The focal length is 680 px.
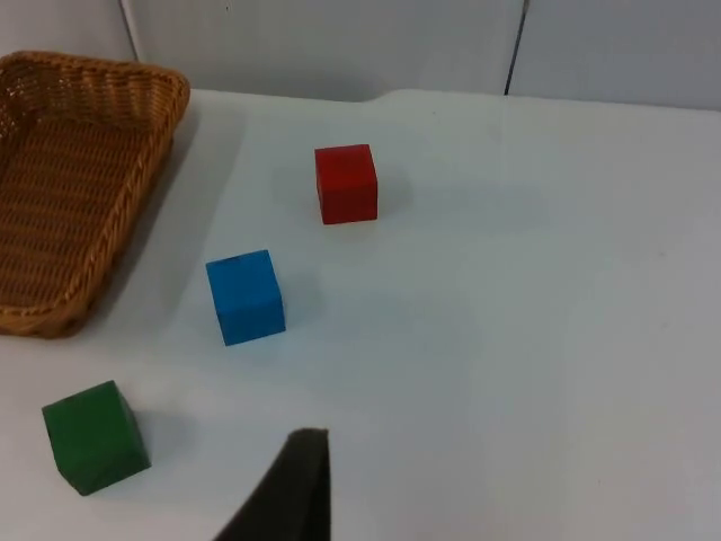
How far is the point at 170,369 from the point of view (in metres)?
0.532

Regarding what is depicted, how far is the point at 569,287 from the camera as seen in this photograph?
581mm

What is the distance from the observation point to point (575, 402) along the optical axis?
51.9cm

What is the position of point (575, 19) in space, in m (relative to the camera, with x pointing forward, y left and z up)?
(0.647, -0.202, 0.253)

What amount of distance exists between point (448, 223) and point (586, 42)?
0.751 feet

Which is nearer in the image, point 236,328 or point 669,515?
point 669,515

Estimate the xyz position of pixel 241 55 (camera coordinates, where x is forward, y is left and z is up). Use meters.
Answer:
(0.723, 0.123, 0.246)

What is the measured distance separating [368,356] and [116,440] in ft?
0.635

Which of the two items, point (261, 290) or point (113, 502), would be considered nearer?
point (113, 502)

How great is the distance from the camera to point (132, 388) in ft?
1.715

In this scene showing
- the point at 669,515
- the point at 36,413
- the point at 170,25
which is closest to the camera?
the point at 669,515

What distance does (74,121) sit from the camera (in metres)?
0.679

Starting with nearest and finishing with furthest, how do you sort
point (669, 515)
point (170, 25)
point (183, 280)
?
1. point (669, 515)
2. point (183, 280)
3. point (170, 25)

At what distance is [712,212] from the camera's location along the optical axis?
0.632 metres

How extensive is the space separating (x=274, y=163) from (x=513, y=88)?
0.862ft

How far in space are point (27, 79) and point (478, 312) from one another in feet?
1.568

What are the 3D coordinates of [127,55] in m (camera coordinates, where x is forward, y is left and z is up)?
(0.738, 0.246, 0.250)

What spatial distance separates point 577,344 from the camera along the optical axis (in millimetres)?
548

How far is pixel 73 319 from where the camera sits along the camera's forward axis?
0.527 meters

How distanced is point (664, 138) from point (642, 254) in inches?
6.23

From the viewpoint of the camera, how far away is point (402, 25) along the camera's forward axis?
2.208ft

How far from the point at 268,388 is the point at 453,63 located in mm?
390

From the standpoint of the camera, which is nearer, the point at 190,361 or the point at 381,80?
the point at 190,361
